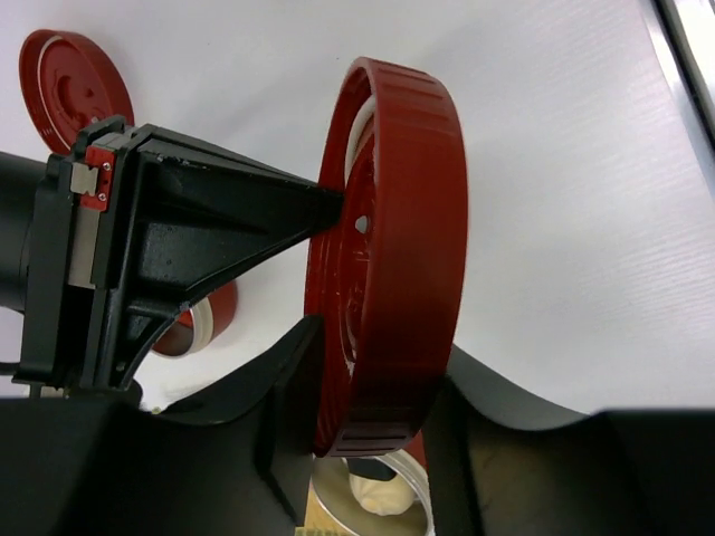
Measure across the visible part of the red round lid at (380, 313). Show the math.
Real span ≈ 10.4 cm
Edges: (366, 456), (406, 69)
Span in pixels = √((406 - 366)² + (456 - 69)²) = 389 px
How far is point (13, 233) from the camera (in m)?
0.143
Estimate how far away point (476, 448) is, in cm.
6.1
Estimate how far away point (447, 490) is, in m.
0.083
